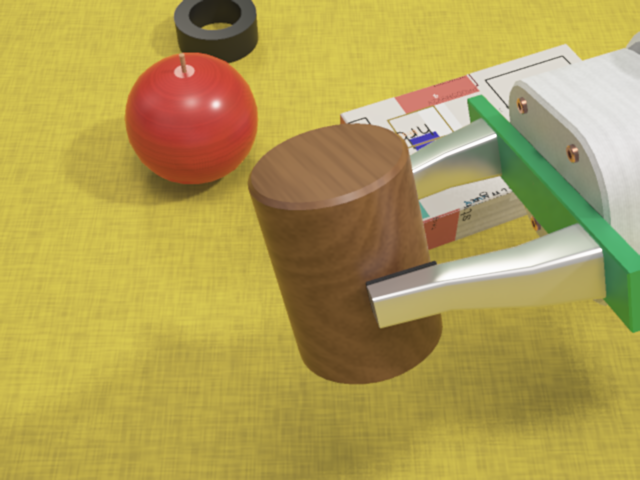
Tell me whether the spot at pixel (280, 3) is closer to the camera than the spot at pixel (297, 411).
Answer:
No.
Tell me whether the spot at pixel (467, 208) is closer to the camera than the spot at pixel (346, 255).
Answer:
No.
Tell me whether the spot at pixel (476, 7) is closer to the camera than the cylinder at (341, 243).
Answer:
No.
